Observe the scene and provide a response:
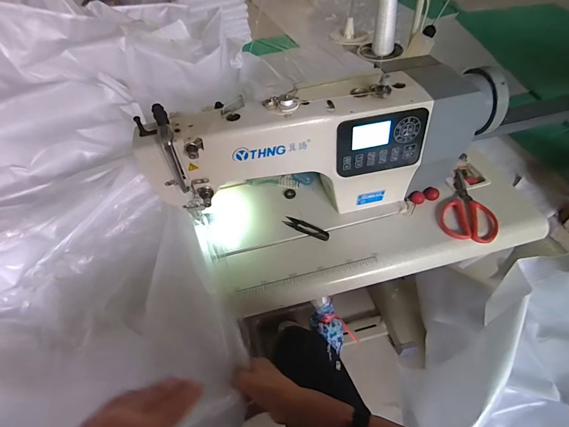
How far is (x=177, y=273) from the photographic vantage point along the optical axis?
0.56 meters

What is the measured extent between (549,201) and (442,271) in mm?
1111

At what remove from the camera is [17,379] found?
47.9cm

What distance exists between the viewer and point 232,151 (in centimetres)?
48.7

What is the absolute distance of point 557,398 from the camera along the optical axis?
0.55 meters

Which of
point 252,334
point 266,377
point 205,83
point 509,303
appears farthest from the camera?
point 252,334

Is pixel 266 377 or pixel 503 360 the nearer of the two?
pixel 266 377

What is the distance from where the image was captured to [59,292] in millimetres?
535

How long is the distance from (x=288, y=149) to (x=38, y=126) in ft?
1.77

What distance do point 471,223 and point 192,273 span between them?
52.4cm

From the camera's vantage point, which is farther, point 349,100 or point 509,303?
point 509,303

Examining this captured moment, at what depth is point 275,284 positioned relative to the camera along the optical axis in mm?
558

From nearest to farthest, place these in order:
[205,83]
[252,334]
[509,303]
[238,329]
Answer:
[238,329]
[509,303]
[205,83]
[252,334]

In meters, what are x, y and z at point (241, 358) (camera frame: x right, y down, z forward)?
(-0.069, 0.238, 0.523)

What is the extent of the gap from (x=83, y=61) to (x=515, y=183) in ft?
6.32

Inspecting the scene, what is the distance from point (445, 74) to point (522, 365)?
0.59 metres

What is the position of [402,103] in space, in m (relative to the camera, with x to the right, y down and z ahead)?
(0.180, -0.168, 0.488)

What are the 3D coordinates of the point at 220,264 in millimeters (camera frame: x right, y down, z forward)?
(-116, 94, 586)

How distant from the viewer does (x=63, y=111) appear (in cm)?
68.2

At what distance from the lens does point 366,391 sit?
45.45 inches

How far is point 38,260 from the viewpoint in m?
0.56

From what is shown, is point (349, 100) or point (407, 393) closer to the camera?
point (349, 100)

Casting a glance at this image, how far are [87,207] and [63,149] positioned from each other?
0.16 metres
